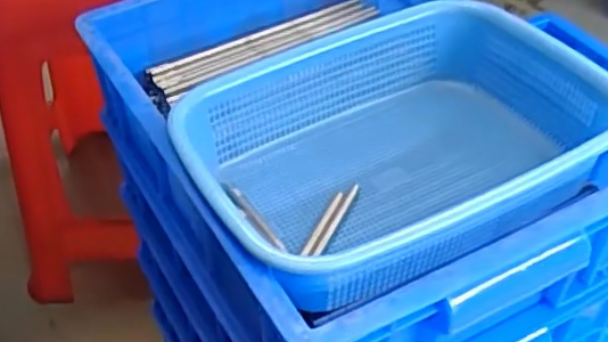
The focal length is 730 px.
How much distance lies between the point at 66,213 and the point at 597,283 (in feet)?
2.119

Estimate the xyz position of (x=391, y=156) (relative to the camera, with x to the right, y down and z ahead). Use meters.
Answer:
(0.066, -0.011, 0.564)

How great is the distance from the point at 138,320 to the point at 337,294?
641 millimetres

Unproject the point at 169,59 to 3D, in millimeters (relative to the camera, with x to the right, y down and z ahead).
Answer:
(-129, -106, 685)

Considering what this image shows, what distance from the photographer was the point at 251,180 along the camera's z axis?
55.1 cm

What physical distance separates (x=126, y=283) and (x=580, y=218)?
707 millimetres

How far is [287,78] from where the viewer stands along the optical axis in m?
0.572

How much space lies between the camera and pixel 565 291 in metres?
0.528

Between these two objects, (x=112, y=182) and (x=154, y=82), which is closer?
(x=154, y=82)

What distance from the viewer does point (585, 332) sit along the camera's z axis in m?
0.619

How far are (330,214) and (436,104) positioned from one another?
15.6 centimetres

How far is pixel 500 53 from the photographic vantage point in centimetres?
59.2

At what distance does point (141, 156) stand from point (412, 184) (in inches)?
9.04

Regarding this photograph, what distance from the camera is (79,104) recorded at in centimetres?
109.6

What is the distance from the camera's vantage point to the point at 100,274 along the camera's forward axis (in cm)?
100.8

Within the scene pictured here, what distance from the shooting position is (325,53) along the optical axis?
0.578 meters

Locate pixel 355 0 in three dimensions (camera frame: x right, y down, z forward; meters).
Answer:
(0.051, -0.171, 0.744)

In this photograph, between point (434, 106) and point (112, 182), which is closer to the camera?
point (434, 106)

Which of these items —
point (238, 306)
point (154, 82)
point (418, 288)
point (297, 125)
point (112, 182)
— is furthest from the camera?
point (112, 182)

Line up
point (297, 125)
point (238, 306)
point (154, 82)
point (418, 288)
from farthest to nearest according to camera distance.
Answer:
1. point (154, 82)
2. point (297, 125)
3. point (238, 306)
4. point (418, 288)

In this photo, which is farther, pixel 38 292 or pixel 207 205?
pixel 38 292

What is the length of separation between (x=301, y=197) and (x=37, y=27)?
42.1cm

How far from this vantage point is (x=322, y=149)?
57.8 centimetres
